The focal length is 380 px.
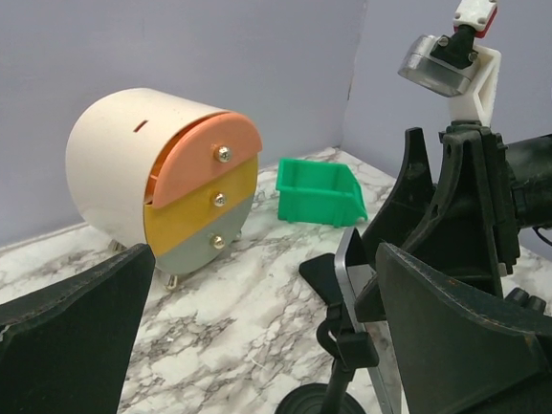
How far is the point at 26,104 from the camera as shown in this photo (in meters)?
0.55

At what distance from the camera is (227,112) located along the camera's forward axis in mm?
506

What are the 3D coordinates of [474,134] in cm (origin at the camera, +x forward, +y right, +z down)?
(18.2, 9.8, -3.6)

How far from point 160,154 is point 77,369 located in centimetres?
36.9

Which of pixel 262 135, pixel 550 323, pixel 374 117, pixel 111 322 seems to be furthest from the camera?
pixel 374 117

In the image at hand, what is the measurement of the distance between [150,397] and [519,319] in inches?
17.79

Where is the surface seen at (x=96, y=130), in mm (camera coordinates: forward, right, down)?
(492, -236, -100)

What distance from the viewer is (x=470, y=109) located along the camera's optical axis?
22.4 cm

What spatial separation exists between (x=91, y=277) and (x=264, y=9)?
2.377 feet

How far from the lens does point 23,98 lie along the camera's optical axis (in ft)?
1.77

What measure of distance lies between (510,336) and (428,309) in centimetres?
3.6

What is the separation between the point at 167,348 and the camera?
485 mm

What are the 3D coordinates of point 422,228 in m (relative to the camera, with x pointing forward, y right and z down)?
(0.204, 0.080, 0.012)

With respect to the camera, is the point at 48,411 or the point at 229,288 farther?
the point at 229,288

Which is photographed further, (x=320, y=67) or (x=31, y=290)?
(x=320, y=67)

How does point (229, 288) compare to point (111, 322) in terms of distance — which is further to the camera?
point (229, 288)

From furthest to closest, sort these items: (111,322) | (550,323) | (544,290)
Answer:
(544,290) > (111,322) > (550,323)

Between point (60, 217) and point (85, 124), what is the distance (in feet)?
0.79

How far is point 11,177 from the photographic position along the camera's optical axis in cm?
58.0

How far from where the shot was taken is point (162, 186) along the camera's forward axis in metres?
0.43

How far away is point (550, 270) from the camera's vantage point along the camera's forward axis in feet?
2.20

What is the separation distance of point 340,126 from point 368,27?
26.0cm

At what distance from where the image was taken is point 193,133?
44.7cm
